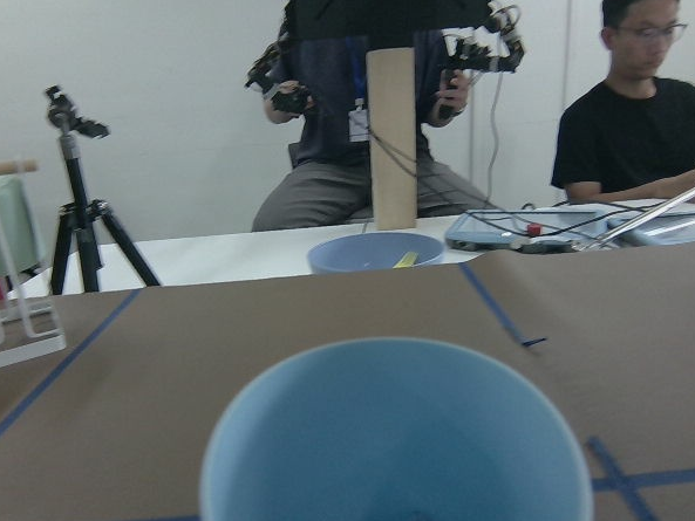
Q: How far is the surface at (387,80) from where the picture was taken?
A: I'd estimate 46.3 inches.
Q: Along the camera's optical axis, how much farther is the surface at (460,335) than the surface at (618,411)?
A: 4.9 inches, approximately.
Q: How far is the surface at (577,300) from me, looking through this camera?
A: The camera is 21.1 inches from the surface at (577,300).
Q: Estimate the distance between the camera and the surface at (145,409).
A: It's 15.9 inches away.
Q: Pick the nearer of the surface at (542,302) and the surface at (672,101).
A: Should be the surface at (542,302).
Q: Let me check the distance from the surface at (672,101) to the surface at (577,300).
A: Close to 52.9 inches.
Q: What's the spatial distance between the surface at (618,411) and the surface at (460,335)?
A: Just about 5.9 inches.
